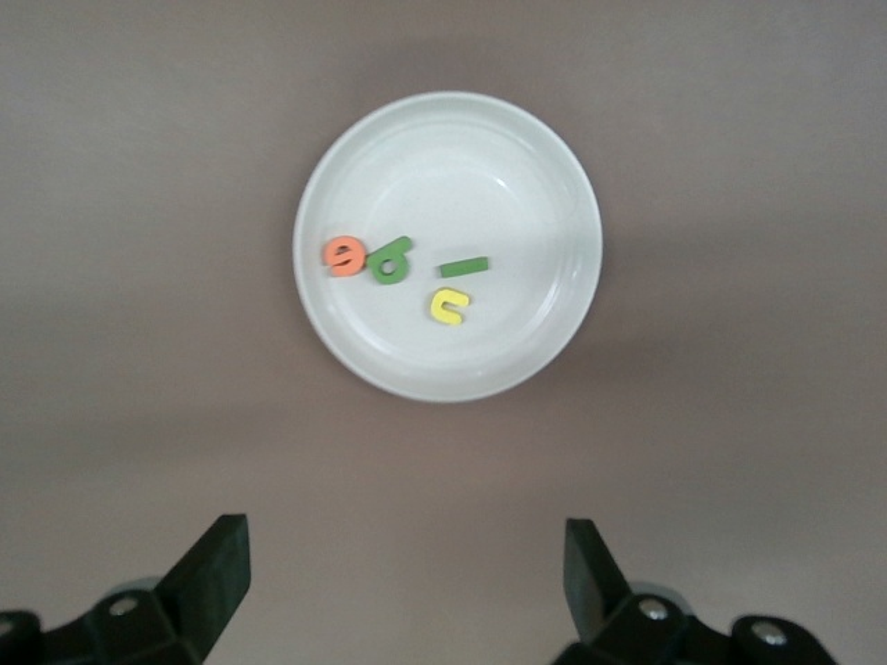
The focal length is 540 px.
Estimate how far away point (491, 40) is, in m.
0.338
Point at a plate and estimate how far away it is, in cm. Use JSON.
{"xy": [471, 154], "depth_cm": 34.4}
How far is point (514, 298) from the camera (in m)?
0.377
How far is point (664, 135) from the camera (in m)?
0.364
